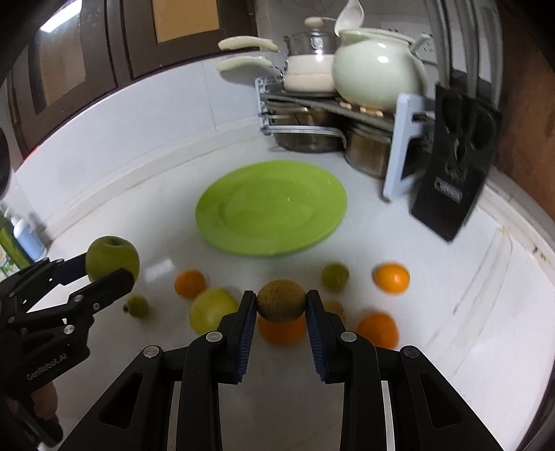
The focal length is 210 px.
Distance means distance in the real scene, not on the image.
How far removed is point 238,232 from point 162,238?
0.421ft

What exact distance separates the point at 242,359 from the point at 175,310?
0.174 metres

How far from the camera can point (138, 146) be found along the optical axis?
1.311 ft

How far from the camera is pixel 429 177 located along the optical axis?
0.230 metres

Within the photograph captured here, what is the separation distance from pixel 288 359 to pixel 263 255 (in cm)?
12.5

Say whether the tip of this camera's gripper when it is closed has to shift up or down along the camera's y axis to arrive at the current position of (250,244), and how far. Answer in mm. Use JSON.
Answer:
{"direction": "up", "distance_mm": 30}

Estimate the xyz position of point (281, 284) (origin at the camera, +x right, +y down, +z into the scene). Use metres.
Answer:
(0.000, 0.026, 0.118)

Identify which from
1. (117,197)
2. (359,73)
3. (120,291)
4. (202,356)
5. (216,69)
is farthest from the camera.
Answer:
(117,197)

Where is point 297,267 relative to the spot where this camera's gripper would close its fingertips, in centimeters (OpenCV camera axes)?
(1.7, -0.4, 11.1)

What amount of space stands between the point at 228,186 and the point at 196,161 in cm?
20.1

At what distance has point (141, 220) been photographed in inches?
13.10

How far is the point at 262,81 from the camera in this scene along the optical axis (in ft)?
1.377

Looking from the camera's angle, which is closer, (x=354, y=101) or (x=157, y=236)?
(x=354, y=101)

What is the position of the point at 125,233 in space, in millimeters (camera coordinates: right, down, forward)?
(-283, -8, 314)

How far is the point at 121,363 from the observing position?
161 mm

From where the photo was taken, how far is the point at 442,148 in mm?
195

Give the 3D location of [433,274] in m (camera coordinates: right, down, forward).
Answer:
(0.184, 0.043, 0.210)

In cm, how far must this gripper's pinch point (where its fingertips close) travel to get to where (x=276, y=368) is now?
8.6

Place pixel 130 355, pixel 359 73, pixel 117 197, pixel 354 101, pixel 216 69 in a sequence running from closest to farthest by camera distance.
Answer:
pixel 130 355 < pixel 359 73 < pixel 354 101 < pixel 216 69 < pixel 117 197

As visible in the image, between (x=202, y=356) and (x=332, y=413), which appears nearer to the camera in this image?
(x=202, y=356)

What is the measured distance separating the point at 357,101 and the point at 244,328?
0.319m

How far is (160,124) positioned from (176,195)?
21.0 centimetres

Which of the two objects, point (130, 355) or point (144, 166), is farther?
point (144, 166)

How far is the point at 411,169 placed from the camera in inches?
12.01

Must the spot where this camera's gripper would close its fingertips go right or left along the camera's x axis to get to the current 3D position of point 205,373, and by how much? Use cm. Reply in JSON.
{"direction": "left", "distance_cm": 2.5}

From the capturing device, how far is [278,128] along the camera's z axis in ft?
1.241

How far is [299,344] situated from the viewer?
179mm
